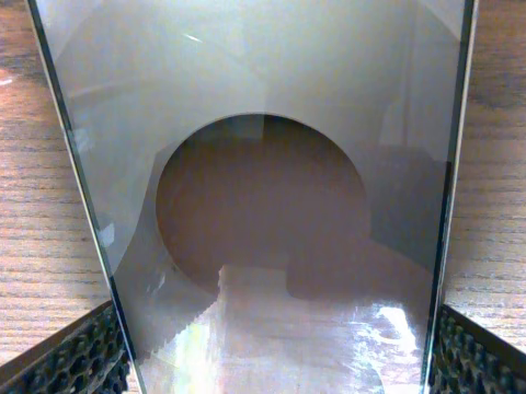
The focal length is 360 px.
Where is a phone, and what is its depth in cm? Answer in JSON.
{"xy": [261, 113], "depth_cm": 7.5}
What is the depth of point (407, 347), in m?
0.098
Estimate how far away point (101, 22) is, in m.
0.070
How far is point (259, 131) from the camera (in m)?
0.077
